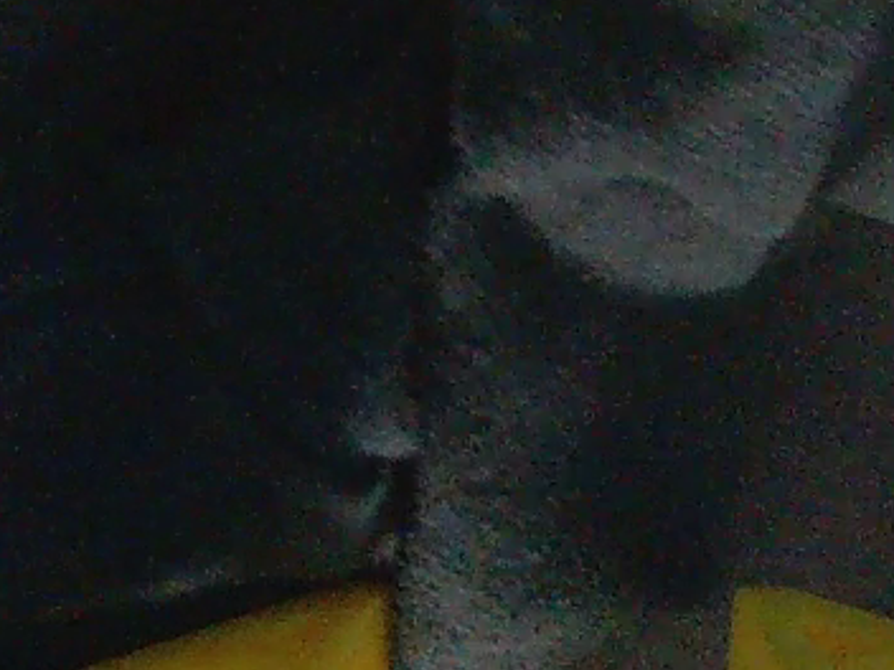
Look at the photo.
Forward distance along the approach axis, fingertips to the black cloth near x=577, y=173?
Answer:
about 1.0 centimetres
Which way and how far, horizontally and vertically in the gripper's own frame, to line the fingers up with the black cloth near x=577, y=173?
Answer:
right by 0.1 centimetres, up by 4.2 centimetres
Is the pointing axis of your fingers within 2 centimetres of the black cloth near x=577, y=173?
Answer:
no
